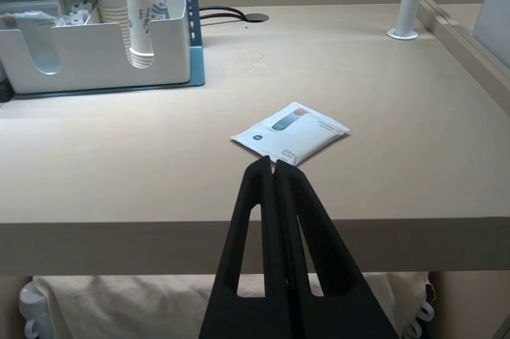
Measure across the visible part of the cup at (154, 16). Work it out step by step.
Real size ≈ 5.5 cm
Edge pixels: (129, 19), (168, 15)
Size in the image = √((168 − 129)² + (19 − 15)²) = 39 px
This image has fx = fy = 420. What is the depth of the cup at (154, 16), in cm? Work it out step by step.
Depth = focal length × real size ÷ size in the image = 420 × 5.5 ÷ 39 = 59.2 cm
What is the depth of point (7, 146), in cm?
54.4
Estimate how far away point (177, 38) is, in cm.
60.4
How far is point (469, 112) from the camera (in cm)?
56.9
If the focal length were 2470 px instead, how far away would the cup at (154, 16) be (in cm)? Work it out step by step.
Depth = focal length × real size ÷ size in the image = 2470 × 5.5 ÷ 39 = 348.3 cm
